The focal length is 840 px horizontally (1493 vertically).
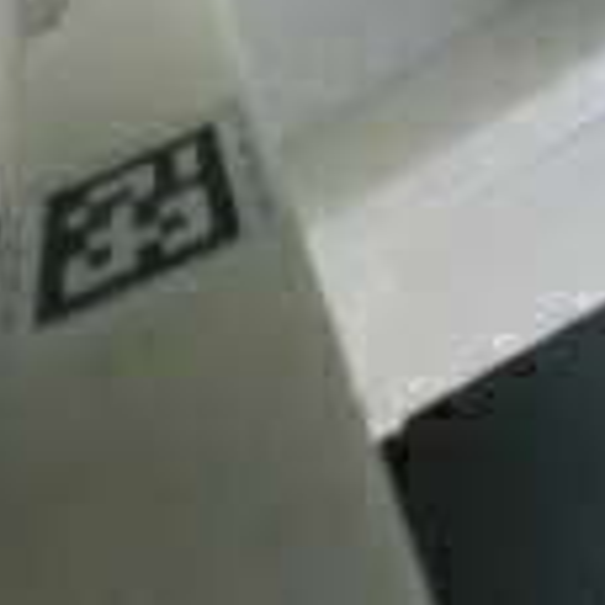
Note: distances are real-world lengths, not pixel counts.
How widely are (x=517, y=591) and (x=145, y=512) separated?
0.567ft

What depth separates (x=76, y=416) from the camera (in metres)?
0.07

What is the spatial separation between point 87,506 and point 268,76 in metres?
0.12

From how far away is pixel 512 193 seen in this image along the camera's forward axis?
0.518 feet

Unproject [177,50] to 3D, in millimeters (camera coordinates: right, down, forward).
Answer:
(-18, -21, 119)

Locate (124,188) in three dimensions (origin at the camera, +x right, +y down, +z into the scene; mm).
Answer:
(-20, -7, 94)

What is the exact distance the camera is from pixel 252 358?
0.07 metres

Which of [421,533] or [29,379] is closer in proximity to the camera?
[29,379]

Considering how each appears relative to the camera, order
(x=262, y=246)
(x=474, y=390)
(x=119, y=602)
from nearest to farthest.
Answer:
(x=119, y=602) < (x=262, y=246) < (x=474, y=390)

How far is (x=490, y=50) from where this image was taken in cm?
16.7

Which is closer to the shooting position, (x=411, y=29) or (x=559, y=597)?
(x=411, y=29)

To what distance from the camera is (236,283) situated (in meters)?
0.08

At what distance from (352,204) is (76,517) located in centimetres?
9.8

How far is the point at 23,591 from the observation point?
56 millimetres

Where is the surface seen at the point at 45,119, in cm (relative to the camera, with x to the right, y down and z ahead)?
(-3.6, -1.4, 11.4)

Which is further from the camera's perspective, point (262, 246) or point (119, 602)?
point (262, 246)

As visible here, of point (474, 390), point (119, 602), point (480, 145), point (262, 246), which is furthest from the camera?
point (474, 390)

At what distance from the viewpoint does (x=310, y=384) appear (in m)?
0.06

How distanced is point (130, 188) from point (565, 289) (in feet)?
0.32

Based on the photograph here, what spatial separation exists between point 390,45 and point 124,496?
0.12 meters

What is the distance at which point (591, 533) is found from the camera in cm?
21.7

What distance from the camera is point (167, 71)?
0.12 meters
